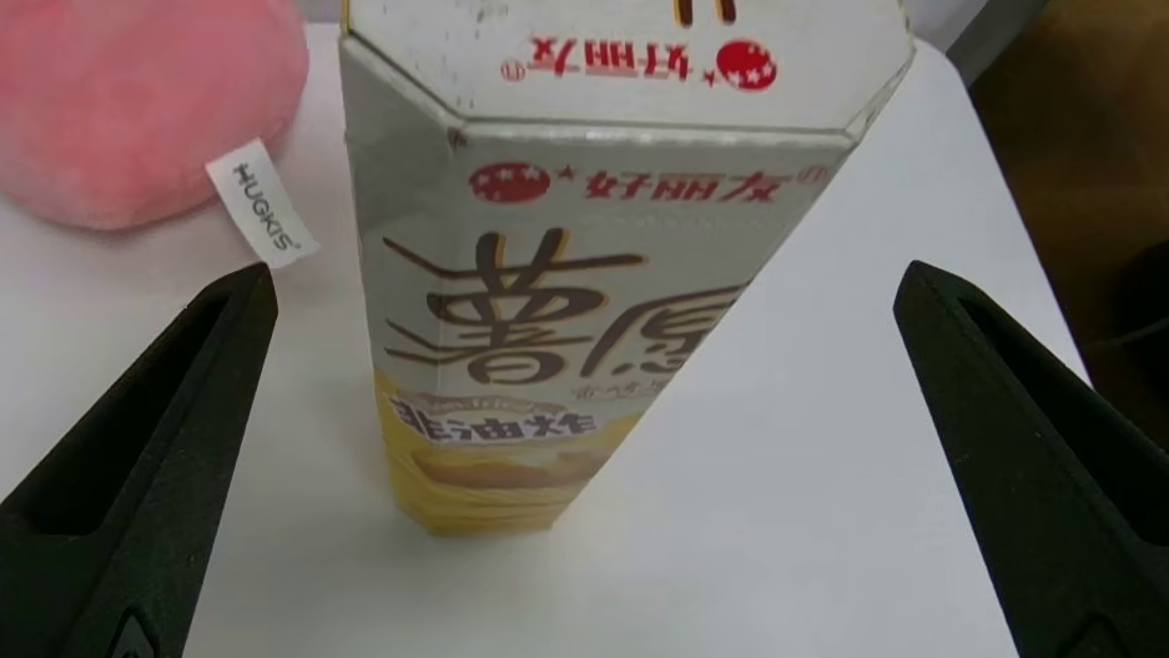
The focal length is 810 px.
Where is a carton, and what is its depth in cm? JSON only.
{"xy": [580, 155], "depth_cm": 7.7}
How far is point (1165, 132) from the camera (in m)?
1.44
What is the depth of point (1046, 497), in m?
0.08
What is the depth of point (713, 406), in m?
0.29
